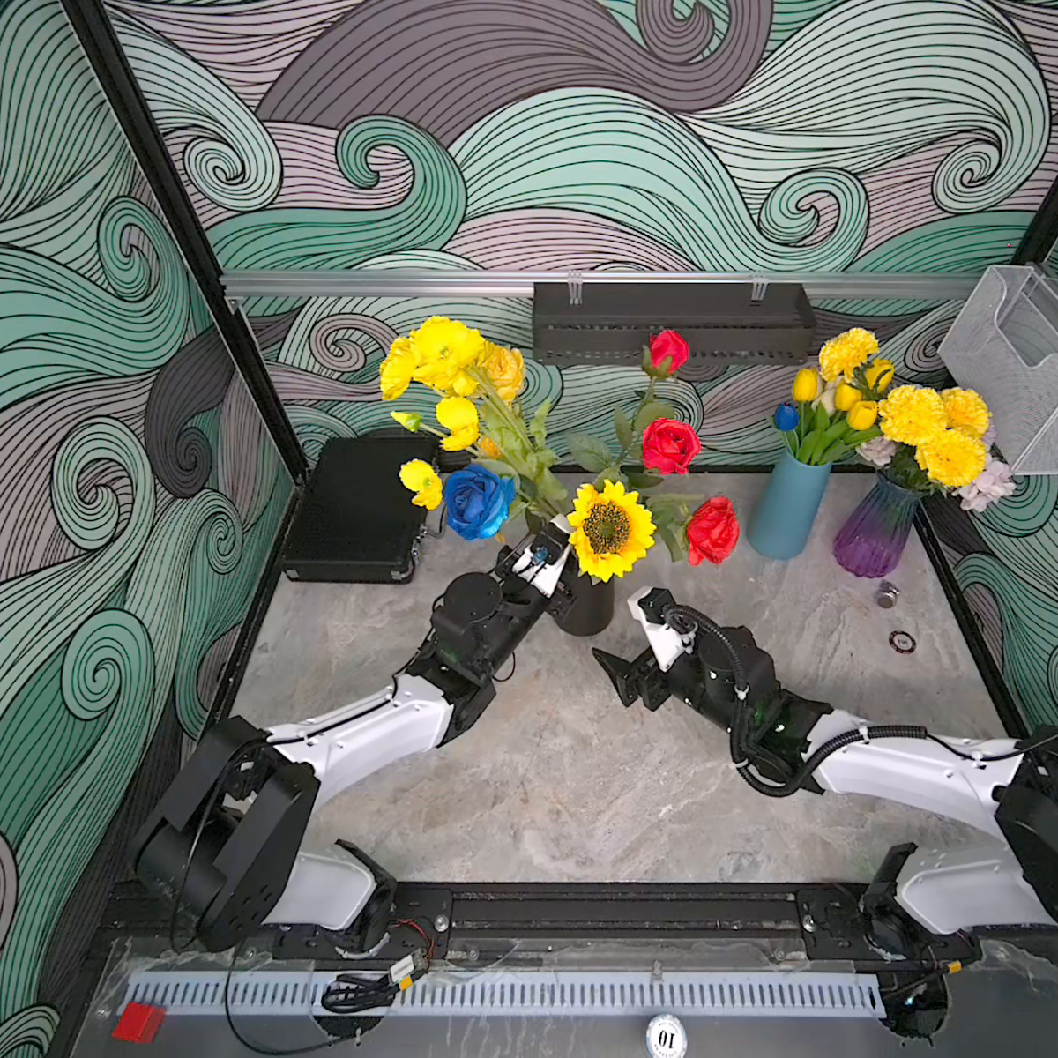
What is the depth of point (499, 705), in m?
0.93
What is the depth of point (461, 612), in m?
0.61
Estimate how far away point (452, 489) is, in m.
0.60
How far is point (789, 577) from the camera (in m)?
1.08
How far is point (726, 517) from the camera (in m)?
0.71
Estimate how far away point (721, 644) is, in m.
0.58
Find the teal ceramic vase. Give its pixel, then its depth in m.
(786, 515), 1.041 m
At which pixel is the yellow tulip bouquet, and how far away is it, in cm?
(816, 425), 89.1 cm
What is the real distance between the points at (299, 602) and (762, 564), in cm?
77.4
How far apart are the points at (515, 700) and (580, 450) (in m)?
0.43
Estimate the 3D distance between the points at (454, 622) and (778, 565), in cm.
67.0
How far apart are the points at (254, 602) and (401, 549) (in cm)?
29.2
